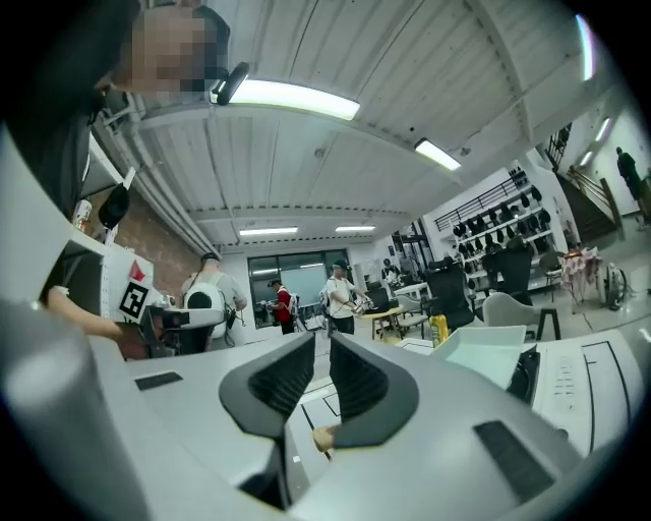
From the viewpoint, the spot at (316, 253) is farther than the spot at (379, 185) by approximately 2.02 m.
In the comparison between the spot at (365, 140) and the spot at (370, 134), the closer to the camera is the spot at (370, 134).
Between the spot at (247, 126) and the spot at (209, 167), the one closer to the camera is the spot at (247, 126).
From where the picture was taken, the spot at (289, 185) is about 2.45 m away.
